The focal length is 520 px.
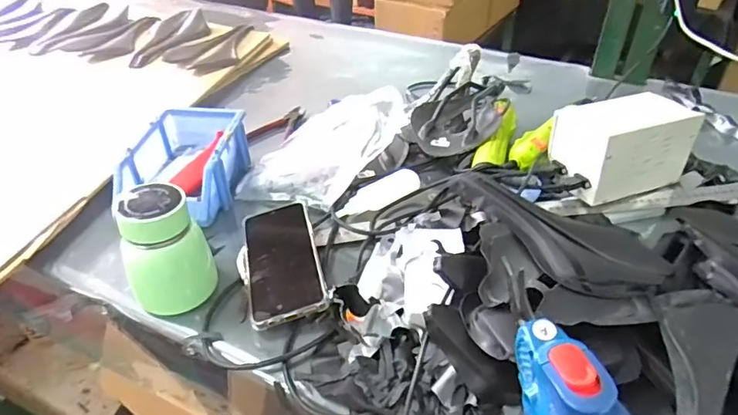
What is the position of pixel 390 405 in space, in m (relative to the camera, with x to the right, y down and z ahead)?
(0.018, 0.168, 0.440)

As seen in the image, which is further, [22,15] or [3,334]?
[3,334]

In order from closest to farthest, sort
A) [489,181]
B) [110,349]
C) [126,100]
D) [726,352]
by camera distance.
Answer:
[726,352]
[489,181]
[110,349]
[126,100]

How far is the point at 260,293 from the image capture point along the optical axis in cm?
52.5

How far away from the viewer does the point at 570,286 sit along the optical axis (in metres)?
0.478

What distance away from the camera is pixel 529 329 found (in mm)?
239

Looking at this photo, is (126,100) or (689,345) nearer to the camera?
(689,345)

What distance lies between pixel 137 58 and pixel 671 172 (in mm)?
903

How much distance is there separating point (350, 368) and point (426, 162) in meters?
0.338

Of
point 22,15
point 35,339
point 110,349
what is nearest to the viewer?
point 110,349

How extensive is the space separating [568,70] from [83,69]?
0.906 m

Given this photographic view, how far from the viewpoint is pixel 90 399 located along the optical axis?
1219mm

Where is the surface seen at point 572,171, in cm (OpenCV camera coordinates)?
(25.3, -4.5, 64.4)

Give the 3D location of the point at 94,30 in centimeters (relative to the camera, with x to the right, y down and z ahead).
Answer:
(-58.0, -37.4, 109.5)

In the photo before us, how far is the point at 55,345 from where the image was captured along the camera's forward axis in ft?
4.299

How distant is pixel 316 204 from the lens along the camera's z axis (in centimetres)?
63.7

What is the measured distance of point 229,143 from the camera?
68.6 centimetres

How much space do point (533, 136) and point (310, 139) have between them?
0.299 meters

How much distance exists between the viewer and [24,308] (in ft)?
4.408

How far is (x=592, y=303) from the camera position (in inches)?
18.25

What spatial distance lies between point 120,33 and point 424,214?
0.832 meters

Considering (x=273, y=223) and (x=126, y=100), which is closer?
(x=273, y=223)

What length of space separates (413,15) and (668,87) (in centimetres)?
122.7
